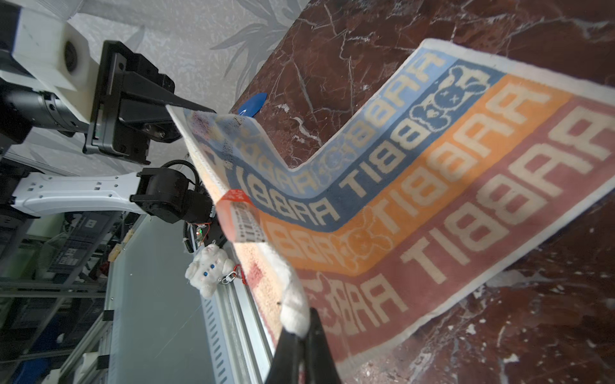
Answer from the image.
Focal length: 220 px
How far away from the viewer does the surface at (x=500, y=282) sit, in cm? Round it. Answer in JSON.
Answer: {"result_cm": 19}
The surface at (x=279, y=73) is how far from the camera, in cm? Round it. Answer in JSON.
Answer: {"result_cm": 55}
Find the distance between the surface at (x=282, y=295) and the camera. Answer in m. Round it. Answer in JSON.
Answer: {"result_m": 0.08}
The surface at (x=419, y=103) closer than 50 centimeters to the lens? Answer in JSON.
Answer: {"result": true}
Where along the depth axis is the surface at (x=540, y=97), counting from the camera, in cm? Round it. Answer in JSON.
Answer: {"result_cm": 22}
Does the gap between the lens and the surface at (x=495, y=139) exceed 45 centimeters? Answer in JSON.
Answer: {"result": false}
